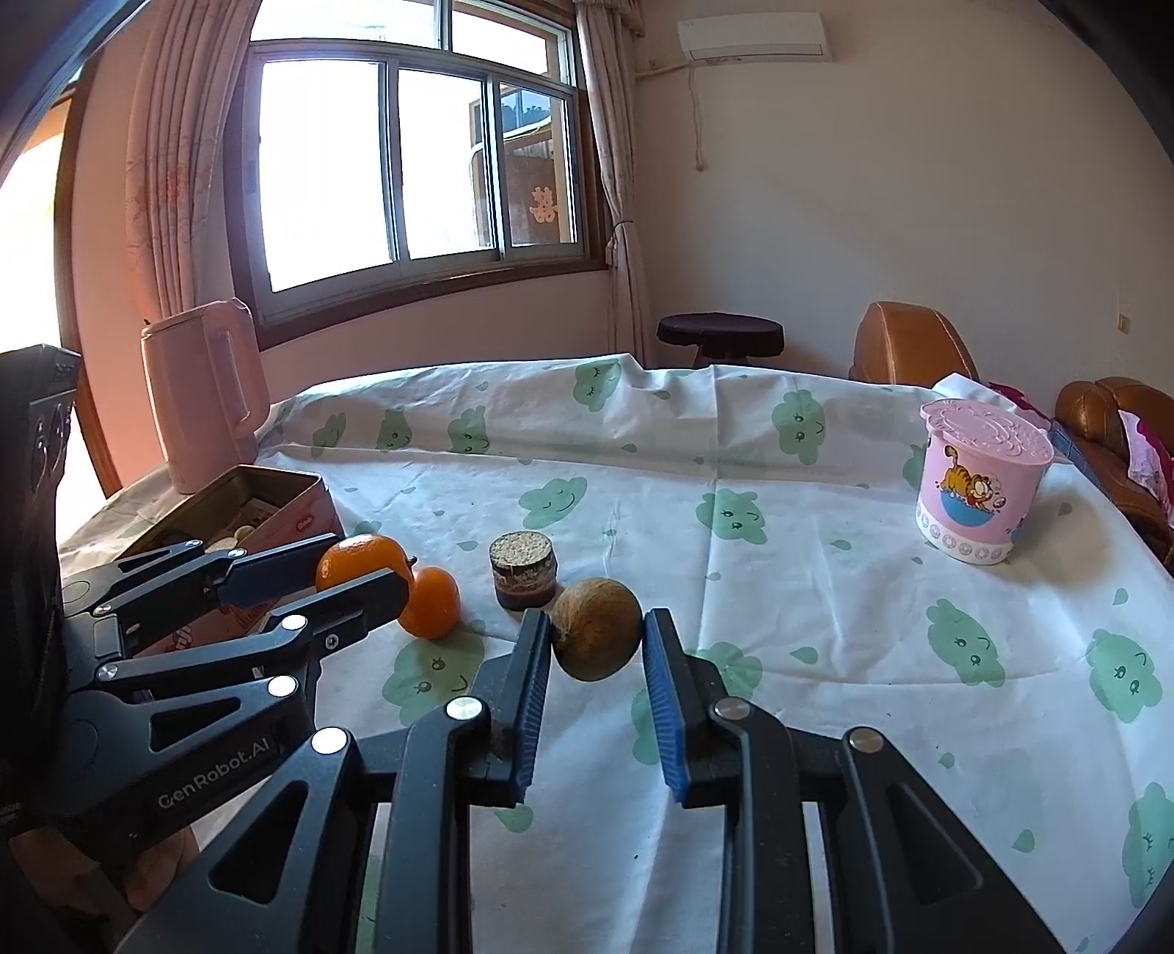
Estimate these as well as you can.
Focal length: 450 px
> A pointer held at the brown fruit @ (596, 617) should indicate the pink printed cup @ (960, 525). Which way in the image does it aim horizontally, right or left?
right
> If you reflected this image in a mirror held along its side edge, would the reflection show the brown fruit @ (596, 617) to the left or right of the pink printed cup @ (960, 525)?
right
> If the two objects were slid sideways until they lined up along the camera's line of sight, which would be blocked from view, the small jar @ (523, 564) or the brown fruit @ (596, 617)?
the small jar
